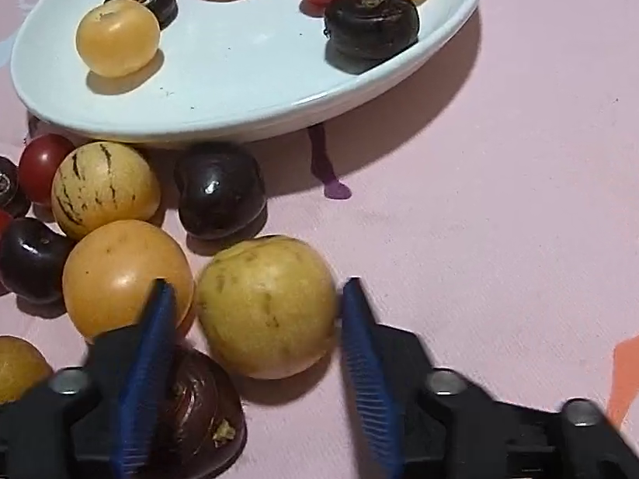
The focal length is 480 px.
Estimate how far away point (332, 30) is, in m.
0.193
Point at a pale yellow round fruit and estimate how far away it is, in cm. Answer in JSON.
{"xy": [266, 299], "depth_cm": 10.6}
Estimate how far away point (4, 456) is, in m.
0.062
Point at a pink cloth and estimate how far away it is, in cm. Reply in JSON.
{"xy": [491, 197], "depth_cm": 15.2}
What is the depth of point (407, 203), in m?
0.160
